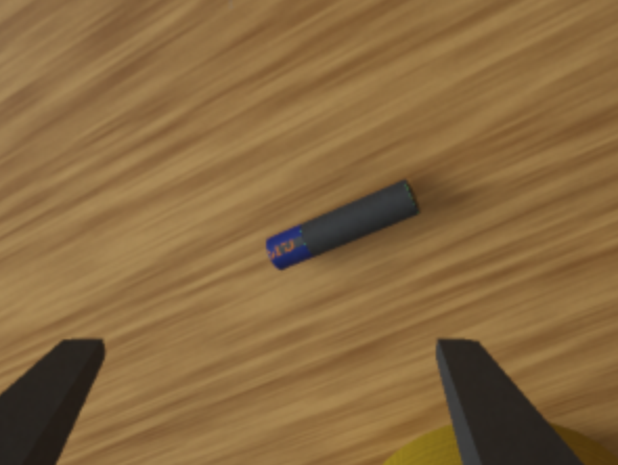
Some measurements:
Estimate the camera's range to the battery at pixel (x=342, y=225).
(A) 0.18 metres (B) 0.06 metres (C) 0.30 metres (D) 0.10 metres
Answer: A
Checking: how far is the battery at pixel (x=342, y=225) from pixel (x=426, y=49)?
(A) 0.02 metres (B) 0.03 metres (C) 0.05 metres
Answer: C
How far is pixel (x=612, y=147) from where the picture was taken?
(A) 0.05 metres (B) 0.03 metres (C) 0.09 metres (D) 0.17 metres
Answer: D
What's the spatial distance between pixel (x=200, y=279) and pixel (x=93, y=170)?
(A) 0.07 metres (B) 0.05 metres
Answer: B
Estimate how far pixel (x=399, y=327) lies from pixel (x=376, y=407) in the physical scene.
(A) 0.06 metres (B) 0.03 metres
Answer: B
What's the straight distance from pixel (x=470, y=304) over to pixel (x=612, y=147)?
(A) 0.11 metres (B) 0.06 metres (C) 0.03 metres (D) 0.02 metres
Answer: B
